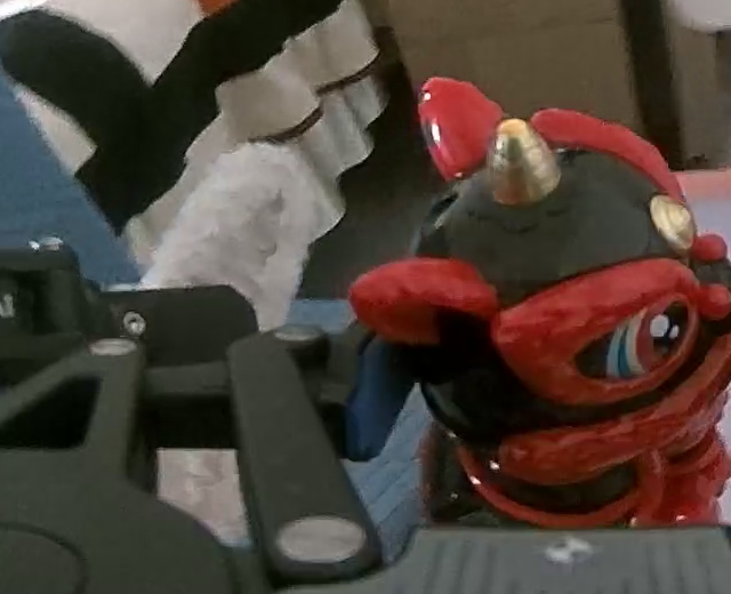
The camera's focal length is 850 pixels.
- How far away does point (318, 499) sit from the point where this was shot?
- 7.2 cm.
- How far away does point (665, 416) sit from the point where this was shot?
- 11.0 cm.
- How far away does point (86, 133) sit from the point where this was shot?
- 68.1 cm.
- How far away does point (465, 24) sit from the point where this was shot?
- 103.8 cm.
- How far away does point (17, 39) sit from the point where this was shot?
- 70.3 cm.
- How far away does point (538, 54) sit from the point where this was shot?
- 104.7 cm.
